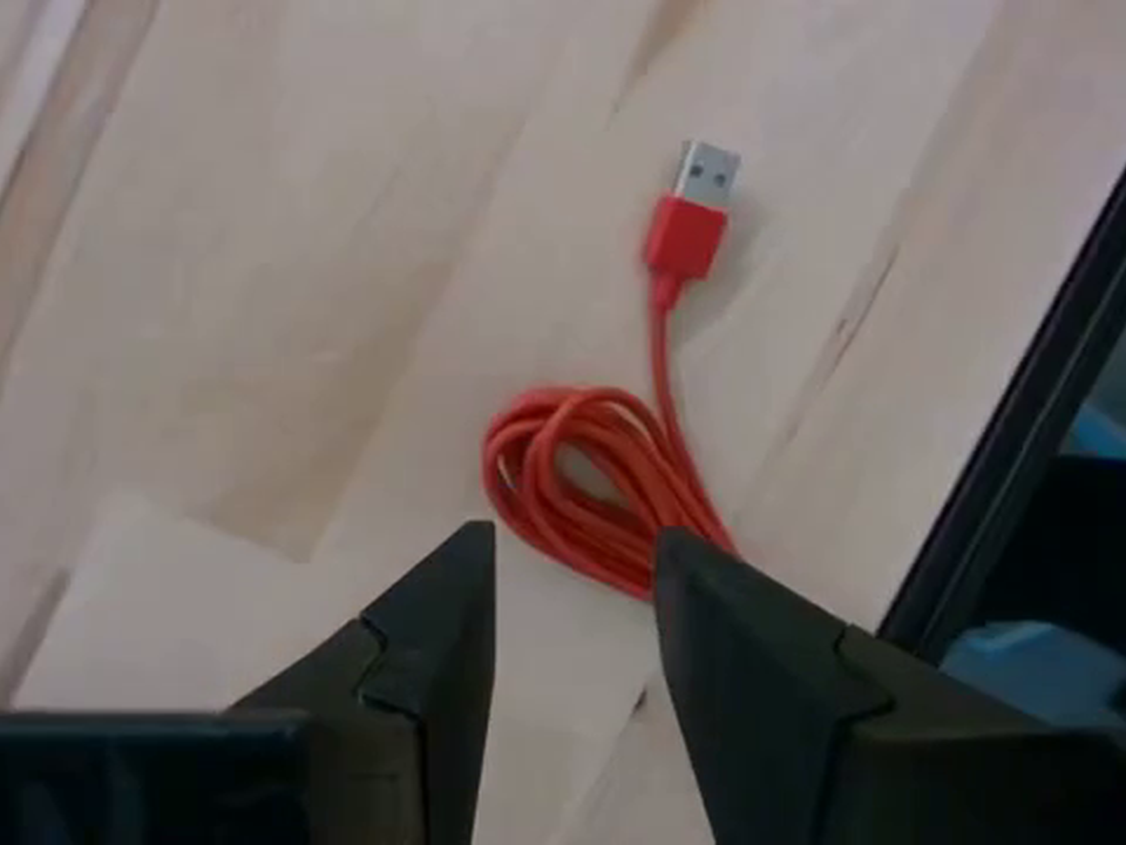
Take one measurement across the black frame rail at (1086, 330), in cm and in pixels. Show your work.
Physical size ≈ 2.0 cm
Edge pixels: (1049, 310), (1113, 345)
Size in the image = √((1113 − 1049)² + (345 − 310)²) = 73 px
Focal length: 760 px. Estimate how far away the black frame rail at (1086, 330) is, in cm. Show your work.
Depth = focal length × physical size ÷ size in the image = 760 × 2.0 ÷ 73 = 20.8 cm
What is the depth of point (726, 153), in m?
0.177
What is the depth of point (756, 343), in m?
0.190
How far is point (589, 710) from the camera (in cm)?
19.8
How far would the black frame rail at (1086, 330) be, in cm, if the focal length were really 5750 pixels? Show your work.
Depth = focal length × physical size ÷ size in the image = 5750 × 2.0 ÷ 73 = 157.5 cm
